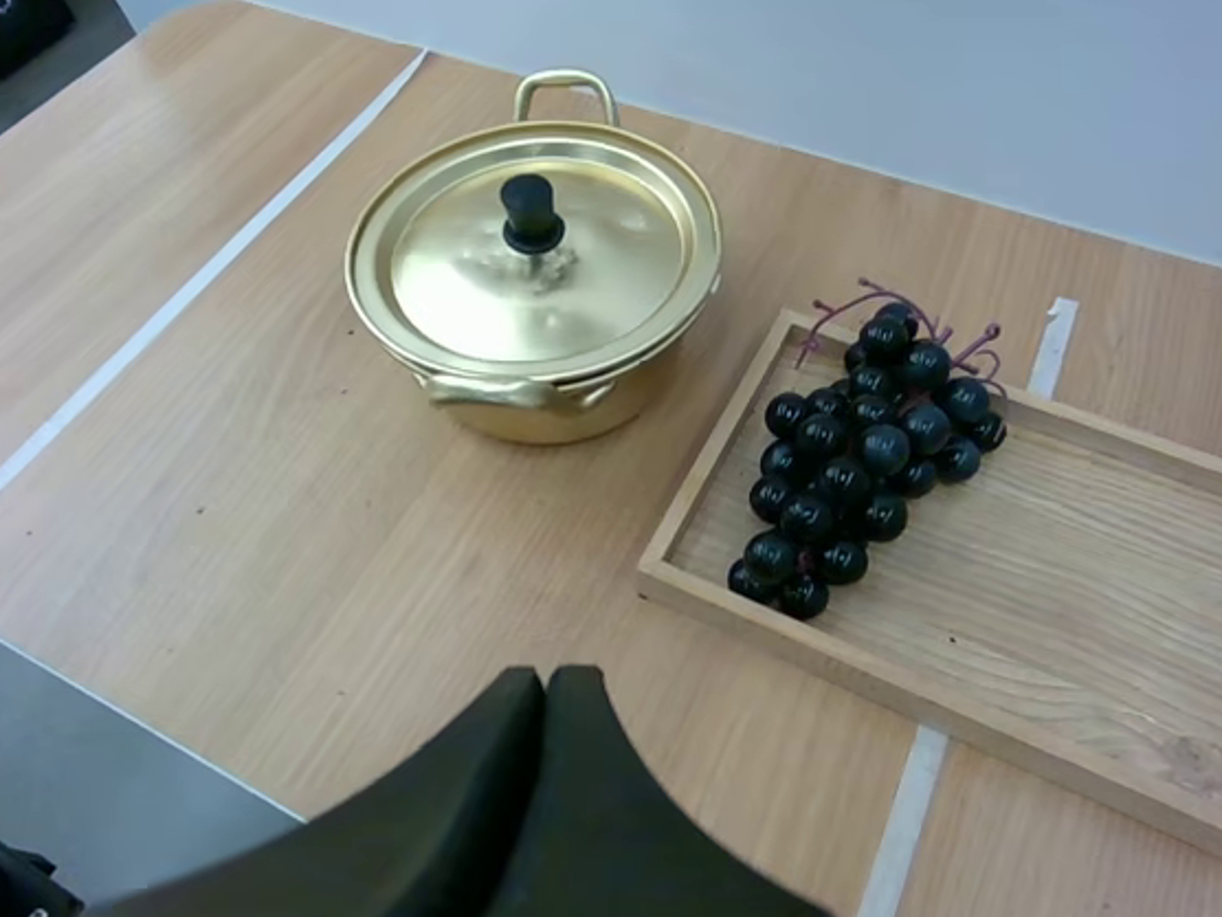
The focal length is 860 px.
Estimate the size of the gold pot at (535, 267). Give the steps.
Actual span ~ 16.6 cm
Edge pixels: (430, 155), (662, 386)
Apparent span = sqrt((662 - 430)**2 + (386 - 155)**2) = 327 px
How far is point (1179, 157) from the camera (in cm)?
42.9
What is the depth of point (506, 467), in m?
0.413
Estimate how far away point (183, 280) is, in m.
0.489
